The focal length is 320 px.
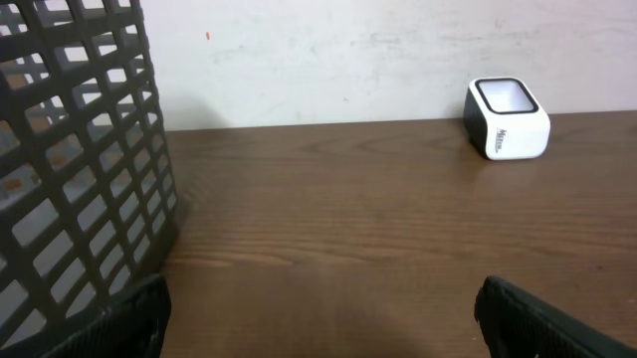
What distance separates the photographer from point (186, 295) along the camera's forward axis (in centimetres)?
29.3

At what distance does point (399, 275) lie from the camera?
304mm

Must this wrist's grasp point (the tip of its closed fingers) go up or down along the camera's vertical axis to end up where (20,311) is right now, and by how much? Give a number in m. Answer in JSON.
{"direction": "down", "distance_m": 0.031}

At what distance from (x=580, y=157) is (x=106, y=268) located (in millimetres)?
598

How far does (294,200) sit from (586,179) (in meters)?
0.390

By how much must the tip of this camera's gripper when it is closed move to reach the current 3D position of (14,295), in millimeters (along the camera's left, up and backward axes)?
(147, -22, -59)

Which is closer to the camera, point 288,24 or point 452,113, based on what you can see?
point 288,24

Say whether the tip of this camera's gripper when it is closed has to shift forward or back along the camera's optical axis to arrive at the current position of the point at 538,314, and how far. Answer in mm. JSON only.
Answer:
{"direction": "back", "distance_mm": 25}

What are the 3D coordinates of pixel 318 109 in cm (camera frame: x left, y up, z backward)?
(0.7, 12.8, -59.3)

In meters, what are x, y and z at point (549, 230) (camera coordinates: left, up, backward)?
(-0.247, -0.055, -0.346)

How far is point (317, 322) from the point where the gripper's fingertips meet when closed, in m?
0.191

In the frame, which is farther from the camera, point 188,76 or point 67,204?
point 188,76

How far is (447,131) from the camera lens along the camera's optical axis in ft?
1.850

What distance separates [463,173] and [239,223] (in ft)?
1.011

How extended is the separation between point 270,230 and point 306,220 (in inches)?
1.68

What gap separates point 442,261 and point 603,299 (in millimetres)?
131

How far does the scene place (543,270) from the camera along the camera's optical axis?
0.300m

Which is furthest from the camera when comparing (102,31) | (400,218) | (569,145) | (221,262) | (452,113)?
(452,113)

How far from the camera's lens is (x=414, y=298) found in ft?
0.926

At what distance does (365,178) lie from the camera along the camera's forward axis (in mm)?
447

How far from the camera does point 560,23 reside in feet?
1.710

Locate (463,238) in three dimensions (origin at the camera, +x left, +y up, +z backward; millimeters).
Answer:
(-150, -62, -341)

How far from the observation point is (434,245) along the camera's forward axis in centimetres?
33.5

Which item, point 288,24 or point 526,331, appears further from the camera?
point 288,24

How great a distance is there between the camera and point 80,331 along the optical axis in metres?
0.064

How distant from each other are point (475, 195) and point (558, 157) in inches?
7.21

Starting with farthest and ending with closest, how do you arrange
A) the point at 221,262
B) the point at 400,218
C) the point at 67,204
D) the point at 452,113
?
the point at 452,113, the point at 400,218, the point at 221,262, the point at 67,204
